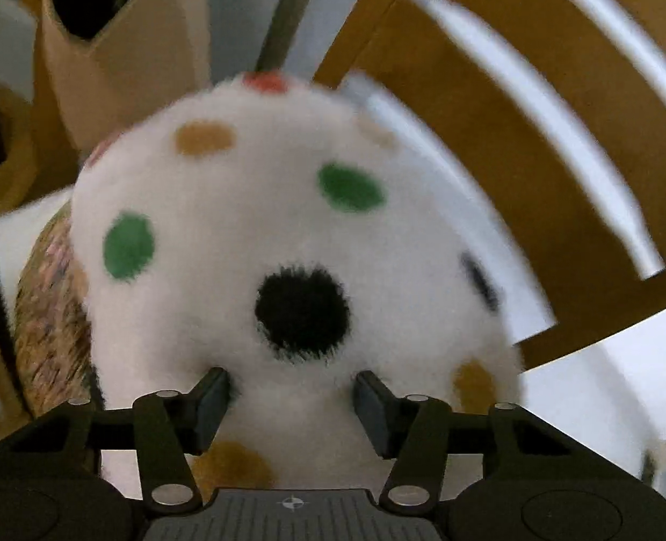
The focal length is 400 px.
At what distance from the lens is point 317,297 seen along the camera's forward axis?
158mm

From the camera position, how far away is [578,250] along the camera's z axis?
30.6 cm

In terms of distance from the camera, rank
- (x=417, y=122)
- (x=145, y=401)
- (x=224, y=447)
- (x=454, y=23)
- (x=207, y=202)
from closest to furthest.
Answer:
(x=145, y=401), (x=224, y=447), (x=207, y=202), (x=454, y=23), (x=417, y=122)

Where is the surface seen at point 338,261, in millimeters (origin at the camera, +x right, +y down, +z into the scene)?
(2, -4, 170)

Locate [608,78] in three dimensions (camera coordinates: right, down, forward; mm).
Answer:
(234, -160, 249)

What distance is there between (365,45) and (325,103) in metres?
0.20

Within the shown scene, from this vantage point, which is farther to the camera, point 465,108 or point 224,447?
point 465,108

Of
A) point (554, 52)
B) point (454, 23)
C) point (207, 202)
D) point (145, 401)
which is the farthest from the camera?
point (454, 23)

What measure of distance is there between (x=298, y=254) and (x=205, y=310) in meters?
0.04

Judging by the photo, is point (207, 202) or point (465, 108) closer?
point (207, 202)

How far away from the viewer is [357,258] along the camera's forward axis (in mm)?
174

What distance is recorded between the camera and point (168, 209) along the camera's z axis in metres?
0.17

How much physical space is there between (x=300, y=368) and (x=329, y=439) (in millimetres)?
30

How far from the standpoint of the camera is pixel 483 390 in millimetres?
172

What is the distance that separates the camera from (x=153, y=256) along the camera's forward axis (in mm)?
158

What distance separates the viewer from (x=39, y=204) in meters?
0.29

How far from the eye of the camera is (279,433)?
5.52 inches

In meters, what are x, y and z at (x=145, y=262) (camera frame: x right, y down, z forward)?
(-0.079, -0.004, 0.158)

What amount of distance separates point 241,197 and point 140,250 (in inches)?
1.98

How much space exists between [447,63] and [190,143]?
27.1 centimetres

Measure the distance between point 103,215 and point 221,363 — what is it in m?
0.10

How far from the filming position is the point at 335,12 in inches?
17.98

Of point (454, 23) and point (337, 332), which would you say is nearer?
point (337, 332)
